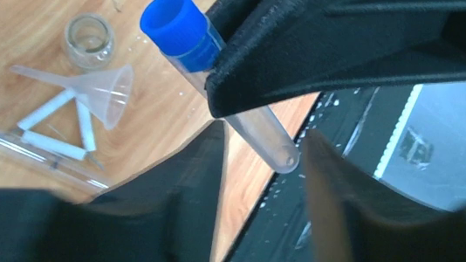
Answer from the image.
Q: Versus the long blue-capped tube near <174, 24>, is the funnel near <101, 88> closer or farther in camera depth?
A: farther
Q: Image-space vertical direction needed to move the funnel near <101, 88> onto the long blue-capped tube near <174, 24>: up or down?
A: up
Q: Would moving the funnel near <101, 88> left or right bring it to the horizontal centre of the image?
A: right
Q: For a robot that picked up the funnel near <101, 88>, which way would it carry it to reach the long blue-capped tube near <174, 24>, left or right in the frame?
A: right
